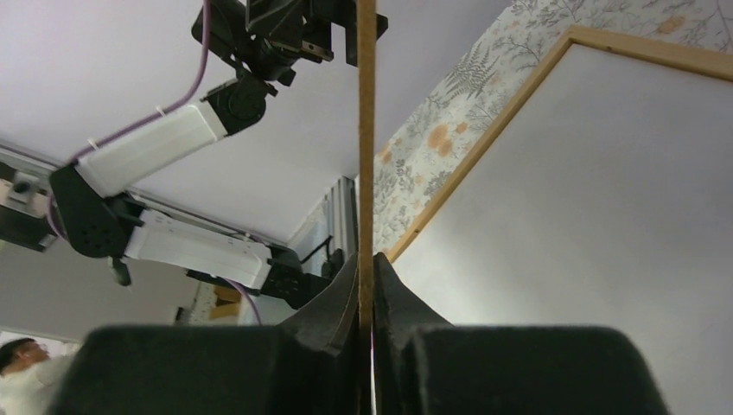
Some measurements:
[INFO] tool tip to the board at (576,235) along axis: 0.127 m
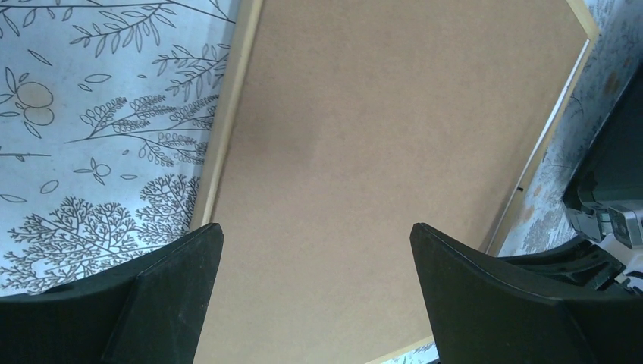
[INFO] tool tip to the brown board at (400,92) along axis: 0.109 m
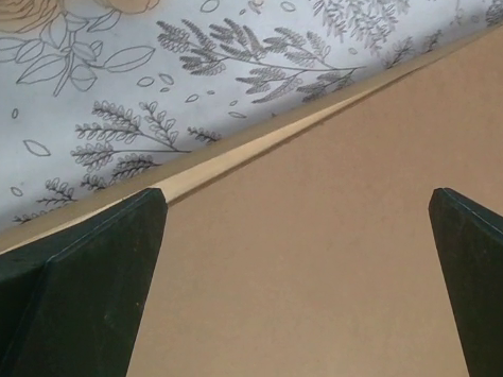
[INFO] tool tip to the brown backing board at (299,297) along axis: 0.010 m
